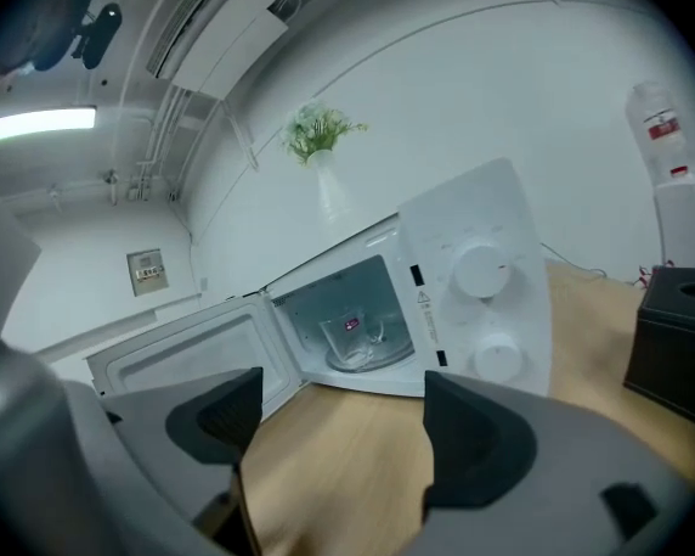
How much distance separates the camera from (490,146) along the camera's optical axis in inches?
24.42

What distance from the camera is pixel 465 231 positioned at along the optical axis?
12.4 centimetres

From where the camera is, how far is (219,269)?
1848 millimetres

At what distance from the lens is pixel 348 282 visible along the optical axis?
1.878 ft

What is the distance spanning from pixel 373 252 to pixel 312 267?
105mm

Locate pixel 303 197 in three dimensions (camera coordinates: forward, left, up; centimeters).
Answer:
(114.2, 29.0, 53.3)

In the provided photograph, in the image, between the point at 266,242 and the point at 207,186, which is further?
the point at 207,186

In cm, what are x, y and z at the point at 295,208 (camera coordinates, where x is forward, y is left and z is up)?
(118.7, 35.0, 47.6)

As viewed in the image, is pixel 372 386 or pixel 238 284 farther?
pixel 238 284

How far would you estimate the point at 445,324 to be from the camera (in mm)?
153

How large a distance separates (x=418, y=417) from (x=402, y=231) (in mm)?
245

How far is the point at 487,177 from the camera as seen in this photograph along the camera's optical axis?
104mm

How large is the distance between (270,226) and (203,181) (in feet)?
4.90

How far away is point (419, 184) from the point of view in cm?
81.6

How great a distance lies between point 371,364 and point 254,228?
1.51m

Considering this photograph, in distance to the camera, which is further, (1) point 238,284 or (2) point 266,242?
(1) point 238,284

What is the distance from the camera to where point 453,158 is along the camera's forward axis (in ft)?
2.35

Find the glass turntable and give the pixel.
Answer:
(388,352)
